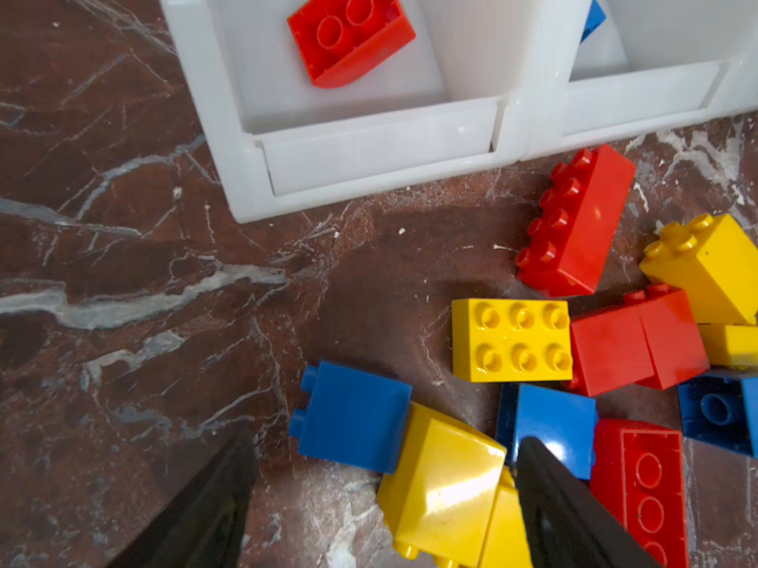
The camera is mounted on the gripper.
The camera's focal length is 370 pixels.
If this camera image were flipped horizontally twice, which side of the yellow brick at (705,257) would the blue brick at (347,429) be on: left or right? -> left
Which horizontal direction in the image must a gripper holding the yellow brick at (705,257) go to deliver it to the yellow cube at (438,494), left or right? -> left
